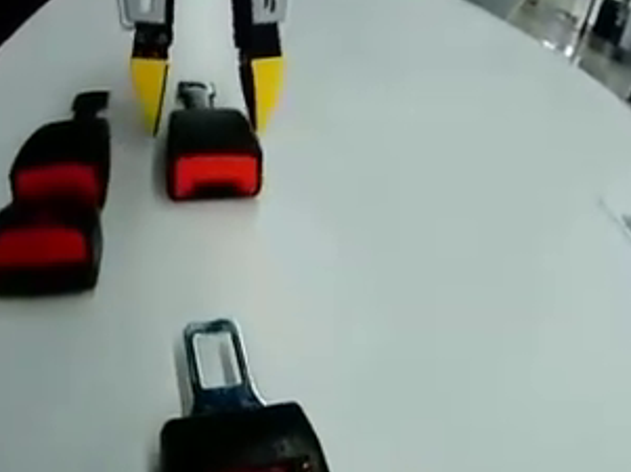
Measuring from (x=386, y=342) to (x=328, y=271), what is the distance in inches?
1.89

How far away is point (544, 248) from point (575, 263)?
3.1 centimetres

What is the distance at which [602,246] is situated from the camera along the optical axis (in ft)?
1.05

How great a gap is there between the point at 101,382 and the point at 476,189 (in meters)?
0.28

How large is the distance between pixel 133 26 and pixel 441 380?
0.825ft

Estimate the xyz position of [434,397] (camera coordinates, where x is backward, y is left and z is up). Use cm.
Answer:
(-18.4, -5.5, -6.9)

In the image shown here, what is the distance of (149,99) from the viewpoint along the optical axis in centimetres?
24.6

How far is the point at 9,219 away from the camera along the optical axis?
0.529ft

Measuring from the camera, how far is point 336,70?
444 mm

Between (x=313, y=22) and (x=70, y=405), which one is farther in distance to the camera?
(x=313, y=22)

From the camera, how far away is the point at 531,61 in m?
0.79

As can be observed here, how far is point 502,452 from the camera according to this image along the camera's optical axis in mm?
170

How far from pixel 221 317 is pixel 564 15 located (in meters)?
5.87

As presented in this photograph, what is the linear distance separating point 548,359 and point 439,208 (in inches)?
4.76

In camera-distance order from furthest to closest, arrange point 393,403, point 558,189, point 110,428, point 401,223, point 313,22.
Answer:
point 313,22 → point 558,189 → point 401,223 → point 393,403 → point 110,428

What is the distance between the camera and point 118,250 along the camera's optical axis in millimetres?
207

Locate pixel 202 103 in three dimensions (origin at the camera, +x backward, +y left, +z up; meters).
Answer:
(-0.319, 0.082, 0.102)

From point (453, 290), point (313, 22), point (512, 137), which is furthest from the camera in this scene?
point (313, 22)

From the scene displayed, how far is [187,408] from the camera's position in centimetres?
15.6

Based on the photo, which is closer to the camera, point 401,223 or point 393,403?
point 393,403

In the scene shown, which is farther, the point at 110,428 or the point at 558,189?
the point at 558,189

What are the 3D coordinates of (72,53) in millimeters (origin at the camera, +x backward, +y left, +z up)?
(-395, 246, 205)

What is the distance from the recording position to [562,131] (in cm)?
50.2
